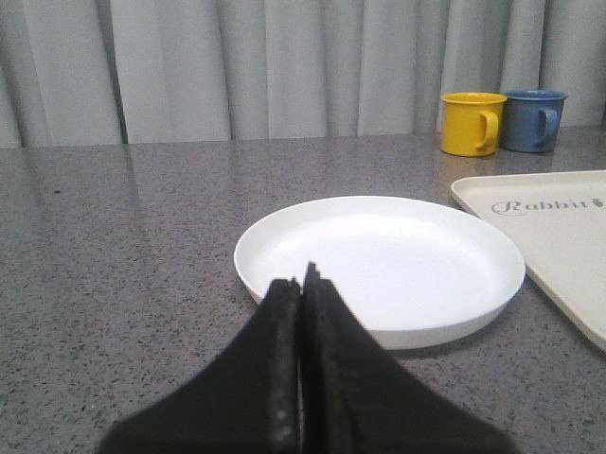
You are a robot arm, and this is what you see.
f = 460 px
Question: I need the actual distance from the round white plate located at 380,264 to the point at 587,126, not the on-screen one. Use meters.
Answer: 0.558 m.

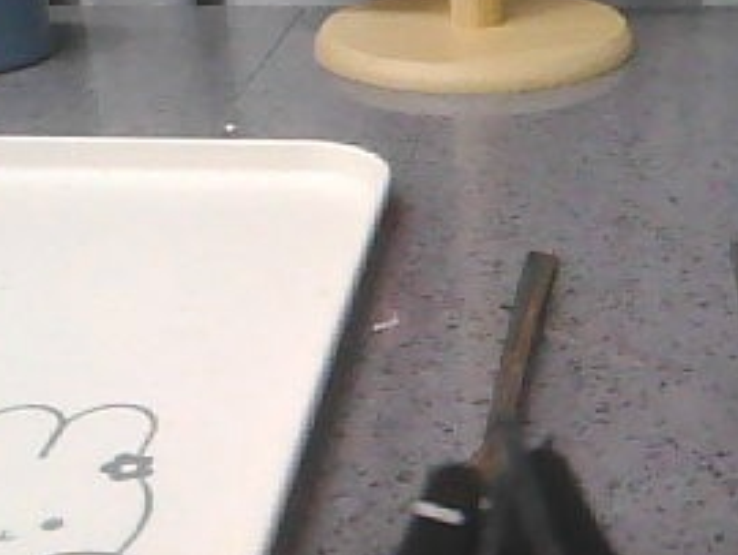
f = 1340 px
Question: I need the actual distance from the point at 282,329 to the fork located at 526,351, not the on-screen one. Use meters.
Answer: 0.069 m.

